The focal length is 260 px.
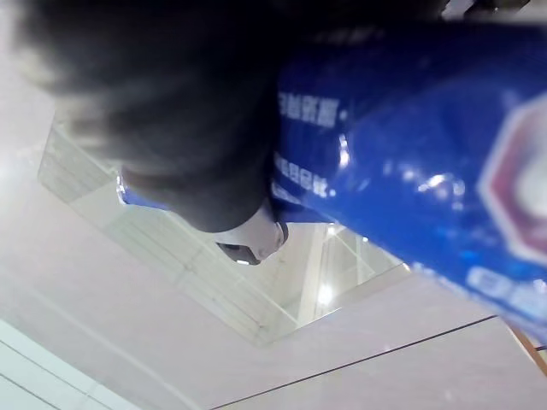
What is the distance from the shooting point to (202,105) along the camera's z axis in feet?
0.18

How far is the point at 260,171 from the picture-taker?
0.248ft

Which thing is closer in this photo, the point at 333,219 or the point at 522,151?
the point at 522,151

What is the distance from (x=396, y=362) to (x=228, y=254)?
823 mm

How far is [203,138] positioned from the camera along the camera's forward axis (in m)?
0.06

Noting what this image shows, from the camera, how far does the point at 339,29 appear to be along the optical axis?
0.05 metres

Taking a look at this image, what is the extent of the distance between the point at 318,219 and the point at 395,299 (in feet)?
2.12

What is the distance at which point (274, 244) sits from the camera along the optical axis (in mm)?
105

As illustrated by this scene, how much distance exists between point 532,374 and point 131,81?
1.06 meters

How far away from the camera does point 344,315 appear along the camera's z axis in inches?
26.43

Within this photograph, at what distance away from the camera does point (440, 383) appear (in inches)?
28.91

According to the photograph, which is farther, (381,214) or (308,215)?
(308,215)

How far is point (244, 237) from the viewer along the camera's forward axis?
0.303 feet

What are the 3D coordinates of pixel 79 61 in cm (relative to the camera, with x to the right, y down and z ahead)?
(-3.1, -2.6, 4.3)

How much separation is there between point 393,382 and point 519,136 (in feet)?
3.08

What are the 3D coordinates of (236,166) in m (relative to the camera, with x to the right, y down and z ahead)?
(-0.008, -0.013, 0.070)

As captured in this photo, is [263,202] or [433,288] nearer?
[263,202]

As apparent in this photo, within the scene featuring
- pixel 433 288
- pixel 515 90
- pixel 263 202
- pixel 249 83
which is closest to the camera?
pixel 515 90

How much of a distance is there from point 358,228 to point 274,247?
0.05 m

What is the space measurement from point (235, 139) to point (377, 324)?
2.416 feet

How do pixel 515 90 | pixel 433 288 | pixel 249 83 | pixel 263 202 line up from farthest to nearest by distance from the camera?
pixel 433 288
pixel 263 202
pixel 249 83
pixel 515 90

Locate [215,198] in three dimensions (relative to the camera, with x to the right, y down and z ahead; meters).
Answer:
(-0.014, -0.005, 0.075)

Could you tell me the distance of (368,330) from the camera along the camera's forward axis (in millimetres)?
682
